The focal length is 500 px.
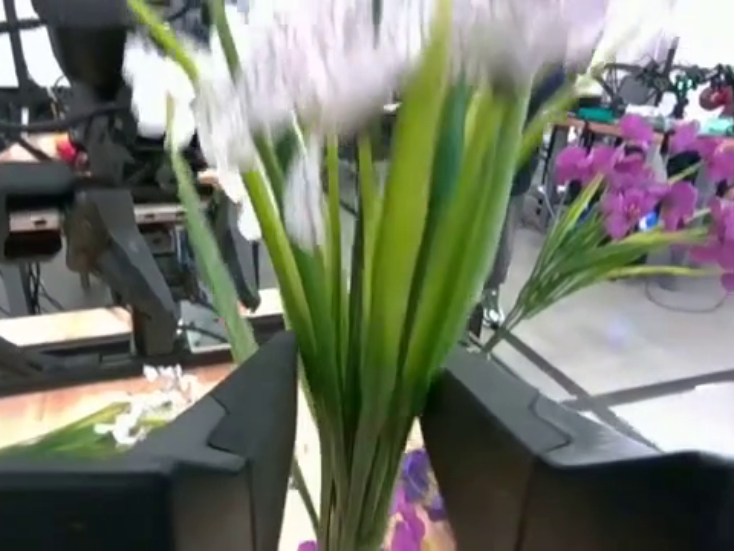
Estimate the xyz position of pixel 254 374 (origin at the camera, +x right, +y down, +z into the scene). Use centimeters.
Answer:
(-1.8, 1.6, 7.9)

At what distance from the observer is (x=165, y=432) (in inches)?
2.39

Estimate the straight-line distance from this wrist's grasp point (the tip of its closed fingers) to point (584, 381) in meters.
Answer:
2.248

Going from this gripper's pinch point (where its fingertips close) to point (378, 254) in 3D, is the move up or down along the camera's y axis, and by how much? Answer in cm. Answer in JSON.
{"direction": "up", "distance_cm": 2.1}

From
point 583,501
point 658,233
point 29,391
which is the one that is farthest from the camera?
point 29,391

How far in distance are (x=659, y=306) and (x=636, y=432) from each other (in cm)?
120.5

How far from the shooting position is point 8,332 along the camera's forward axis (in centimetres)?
60.7

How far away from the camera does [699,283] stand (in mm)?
3153

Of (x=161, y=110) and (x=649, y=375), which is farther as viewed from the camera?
(x=649, y=375)

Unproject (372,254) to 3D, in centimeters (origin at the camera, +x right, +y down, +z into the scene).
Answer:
(0.1, -0.4, 8.6)

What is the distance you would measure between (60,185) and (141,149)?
5.6 centimetres

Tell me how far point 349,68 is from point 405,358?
0.166ft

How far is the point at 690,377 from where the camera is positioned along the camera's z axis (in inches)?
87.26

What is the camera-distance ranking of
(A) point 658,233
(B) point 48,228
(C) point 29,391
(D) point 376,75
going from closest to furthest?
(D) point 376,75 < (B) point 48,228 < (A) point 658,233 < (C) point 29,391

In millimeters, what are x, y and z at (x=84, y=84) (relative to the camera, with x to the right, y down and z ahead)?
(-177, -119, 292)

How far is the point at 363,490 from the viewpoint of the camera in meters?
0.101

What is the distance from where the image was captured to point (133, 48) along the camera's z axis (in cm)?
28.2

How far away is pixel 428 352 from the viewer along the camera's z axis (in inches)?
3.60

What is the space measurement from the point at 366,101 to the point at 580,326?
2.712m

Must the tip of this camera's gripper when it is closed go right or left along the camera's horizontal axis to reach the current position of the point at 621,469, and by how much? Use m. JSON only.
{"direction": "right", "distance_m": 0.025}

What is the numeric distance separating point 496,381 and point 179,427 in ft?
0.160

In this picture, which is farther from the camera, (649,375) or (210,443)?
(649,375)

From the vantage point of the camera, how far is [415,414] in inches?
3.84

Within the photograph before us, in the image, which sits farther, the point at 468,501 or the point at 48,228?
the point at 48,228

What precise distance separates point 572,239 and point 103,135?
0.347 m

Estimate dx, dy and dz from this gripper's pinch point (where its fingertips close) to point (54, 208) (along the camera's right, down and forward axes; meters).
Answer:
(-0.167, -0.053, 0.139)

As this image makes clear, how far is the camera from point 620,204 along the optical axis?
373 millimetres
